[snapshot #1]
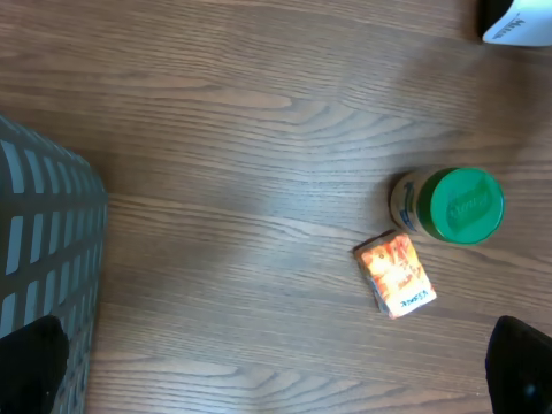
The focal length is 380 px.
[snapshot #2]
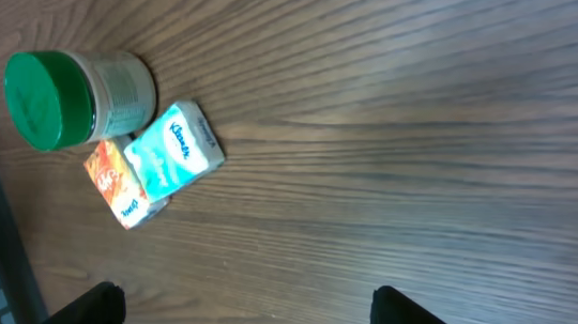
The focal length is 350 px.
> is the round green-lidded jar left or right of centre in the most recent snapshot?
Left
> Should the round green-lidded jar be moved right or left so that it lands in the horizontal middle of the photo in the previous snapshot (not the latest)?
Left
